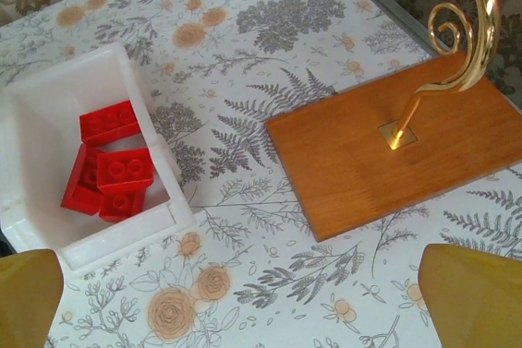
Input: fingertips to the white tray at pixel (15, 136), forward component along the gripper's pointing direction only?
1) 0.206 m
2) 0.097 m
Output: 1
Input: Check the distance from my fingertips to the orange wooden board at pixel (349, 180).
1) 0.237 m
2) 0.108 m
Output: 1
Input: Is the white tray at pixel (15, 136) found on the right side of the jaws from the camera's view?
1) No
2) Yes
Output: 1
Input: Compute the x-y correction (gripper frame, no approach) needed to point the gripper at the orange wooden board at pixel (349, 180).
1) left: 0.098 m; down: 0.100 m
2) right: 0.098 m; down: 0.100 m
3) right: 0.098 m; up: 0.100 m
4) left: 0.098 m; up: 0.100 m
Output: 2
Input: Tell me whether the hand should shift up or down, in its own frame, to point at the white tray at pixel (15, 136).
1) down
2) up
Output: 1
